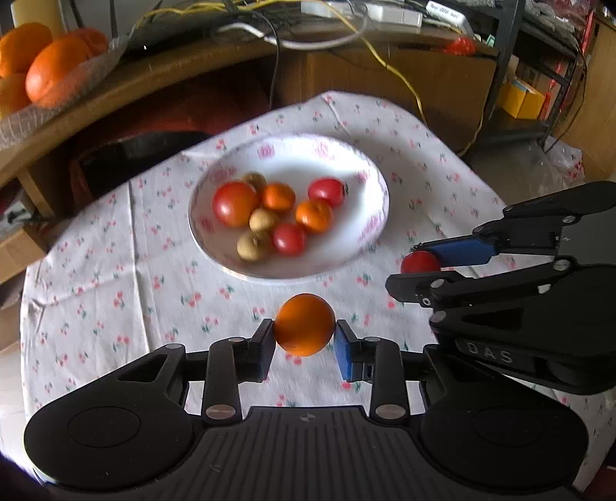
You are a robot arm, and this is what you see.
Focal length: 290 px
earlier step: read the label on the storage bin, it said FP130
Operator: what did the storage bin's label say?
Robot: the storage bin's label said FP130.
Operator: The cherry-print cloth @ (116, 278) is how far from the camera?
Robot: 24.2 centimetres.
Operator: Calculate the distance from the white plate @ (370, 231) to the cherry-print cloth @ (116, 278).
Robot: 24.7 centimetres.
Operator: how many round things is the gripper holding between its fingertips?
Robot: it's holding one.
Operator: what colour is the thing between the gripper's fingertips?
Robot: it's orange.
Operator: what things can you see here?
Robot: a gripper, a plate of small round fruits or veggies, a patterned cloth, some cables and oranges
